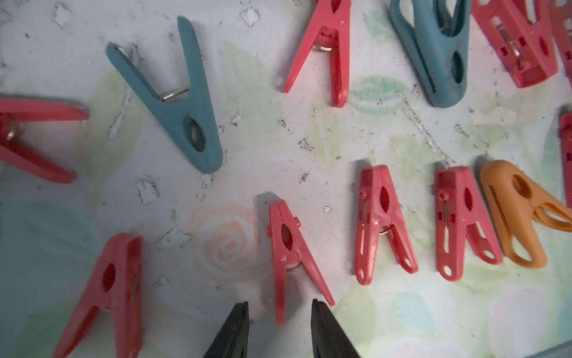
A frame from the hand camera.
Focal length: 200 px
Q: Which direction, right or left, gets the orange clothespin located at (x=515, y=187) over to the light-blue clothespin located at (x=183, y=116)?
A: left
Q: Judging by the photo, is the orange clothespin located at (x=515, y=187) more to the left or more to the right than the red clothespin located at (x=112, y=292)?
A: right
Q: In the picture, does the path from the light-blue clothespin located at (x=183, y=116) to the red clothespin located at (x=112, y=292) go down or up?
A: down
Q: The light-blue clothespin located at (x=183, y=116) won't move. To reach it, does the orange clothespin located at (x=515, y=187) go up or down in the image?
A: up
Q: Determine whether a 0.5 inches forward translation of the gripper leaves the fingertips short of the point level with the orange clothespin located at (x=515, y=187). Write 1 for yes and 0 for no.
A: 1
